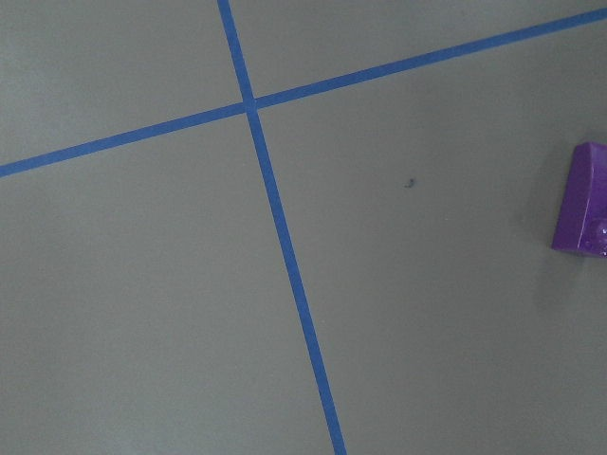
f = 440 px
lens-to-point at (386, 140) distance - 39.2 cm
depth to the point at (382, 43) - 39.5 cm
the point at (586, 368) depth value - 38.5 cm
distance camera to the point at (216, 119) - 39.4 cm
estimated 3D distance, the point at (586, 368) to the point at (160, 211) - 39.9 cm
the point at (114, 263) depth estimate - 39.1 cm
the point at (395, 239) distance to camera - 39.0 cm
